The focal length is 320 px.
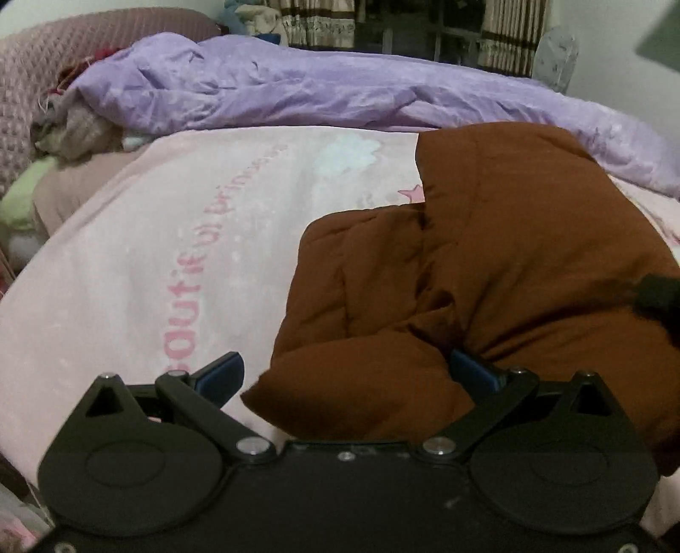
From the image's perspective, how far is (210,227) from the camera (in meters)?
0.298

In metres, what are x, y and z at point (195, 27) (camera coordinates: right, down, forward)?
(-0.905, -1.463, 1.258)

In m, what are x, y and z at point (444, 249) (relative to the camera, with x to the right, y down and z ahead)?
(0.048, -0.014, 0.158)

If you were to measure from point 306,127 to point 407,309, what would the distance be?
464 millimetres

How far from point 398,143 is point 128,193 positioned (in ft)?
1.368

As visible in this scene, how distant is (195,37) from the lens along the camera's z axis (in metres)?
1.254

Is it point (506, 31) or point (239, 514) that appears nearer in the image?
point (239, 514)

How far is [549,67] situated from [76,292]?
2.877m

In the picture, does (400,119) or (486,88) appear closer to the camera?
(400,119)

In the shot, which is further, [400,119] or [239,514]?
[400,119]

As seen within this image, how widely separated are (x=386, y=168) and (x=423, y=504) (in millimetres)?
406

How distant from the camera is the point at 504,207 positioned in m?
0.158

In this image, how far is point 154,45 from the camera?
63.1cm

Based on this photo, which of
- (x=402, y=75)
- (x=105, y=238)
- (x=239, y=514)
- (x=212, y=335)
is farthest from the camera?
(x=402, y=75)

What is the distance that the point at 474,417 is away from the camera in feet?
0.228

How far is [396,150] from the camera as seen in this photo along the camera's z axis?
45.4cm

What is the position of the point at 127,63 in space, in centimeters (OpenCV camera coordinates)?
(-58.9, -56.6, 53.6)

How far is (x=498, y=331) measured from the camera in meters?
0.133

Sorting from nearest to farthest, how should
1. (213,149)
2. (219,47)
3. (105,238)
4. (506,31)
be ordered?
(105,238) → (213,149) → (219,47) → (506,31)

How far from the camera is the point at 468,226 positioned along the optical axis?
0.159 meters

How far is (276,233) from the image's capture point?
0.292 meters

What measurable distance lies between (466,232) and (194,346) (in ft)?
0.609

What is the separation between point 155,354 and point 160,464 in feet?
0.568
